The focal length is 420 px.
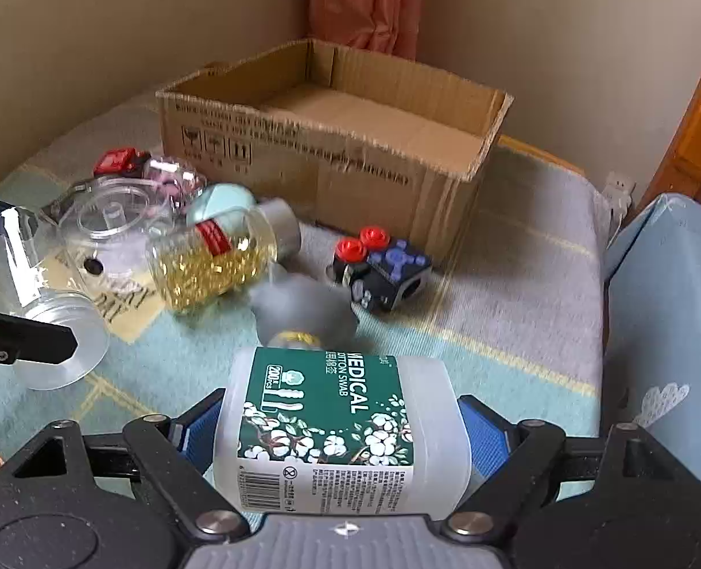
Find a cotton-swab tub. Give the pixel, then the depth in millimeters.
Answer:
[344, 423], 118 millimeters

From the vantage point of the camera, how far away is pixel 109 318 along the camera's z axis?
23.9 centimetres

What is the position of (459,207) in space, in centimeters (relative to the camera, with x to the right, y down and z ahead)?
(6.9, -4.9, 26.4)

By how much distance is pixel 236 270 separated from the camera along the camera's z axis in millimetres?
253

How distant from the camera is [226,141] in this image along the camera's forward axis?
30.0cm

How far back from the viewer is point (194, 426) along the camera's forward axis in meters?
0.104

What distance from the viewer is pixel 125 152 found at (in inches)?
12.73

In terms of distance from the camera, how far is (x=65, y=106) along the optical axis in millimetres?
423

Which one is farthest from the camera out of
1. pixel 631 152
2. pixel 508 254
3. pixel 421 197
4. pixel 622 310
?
pixel 631 152

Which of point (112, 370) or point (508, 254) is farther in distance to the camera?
point (508, 254)

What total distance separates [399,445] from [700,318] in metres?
0.655

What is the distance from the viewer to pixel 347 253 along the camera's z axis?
0.867 feet

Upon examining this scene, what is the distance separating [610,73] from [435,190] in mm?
983

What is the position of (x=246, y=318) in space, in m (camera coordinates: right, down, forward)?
(-0.063, 0.020, 0.255)

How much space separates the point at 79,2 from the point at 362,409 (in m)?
0.563

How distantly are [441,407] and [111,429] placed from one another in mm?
172

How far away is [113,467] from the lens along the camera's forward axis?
7.9 cm

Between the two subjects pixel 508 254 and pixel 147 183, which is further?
pixel 508 254
